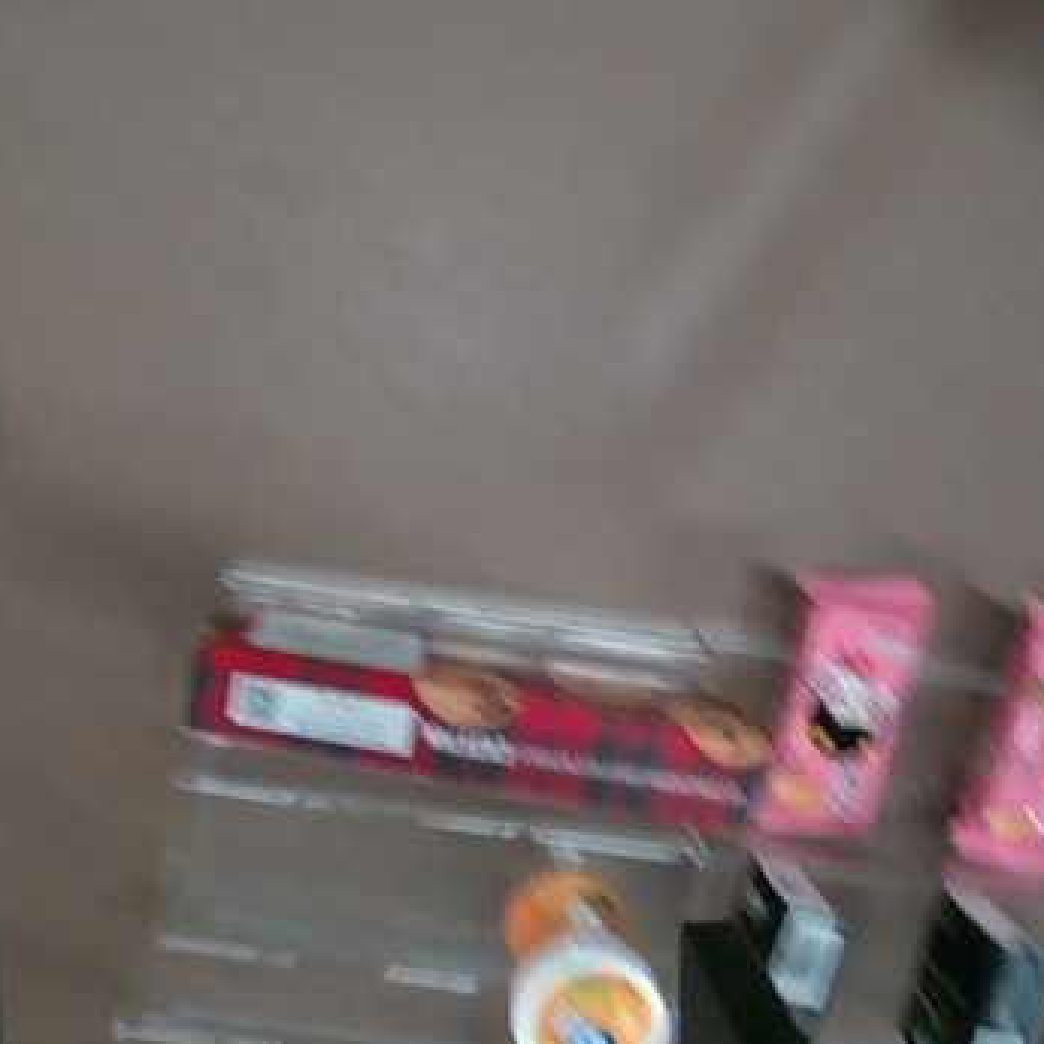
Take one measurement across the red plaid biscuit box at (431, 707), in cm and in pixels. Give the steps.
Real size: about 23.3 cm
Edges: (195, 664), (760, 769)
Apparent size = sqrt((760 - 195)^2 + (769 - 664)^2) = 575 px
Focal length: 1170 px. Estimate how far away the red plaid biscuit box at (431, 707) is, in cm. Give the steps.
Depth = focal length * real size / apparent size = 1170 * 23.3 / 575 = 47.4 cm
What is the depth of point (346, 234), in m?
0.566
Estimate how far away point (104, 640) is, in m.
0.583
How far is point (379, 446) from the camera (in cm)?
57.6
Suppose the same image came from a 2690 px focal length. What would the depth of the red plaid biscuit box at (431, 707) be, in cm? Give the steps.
Depth = focal length * real size / apparent size = 2690 * 23.3 / 575 = 109.0 cm
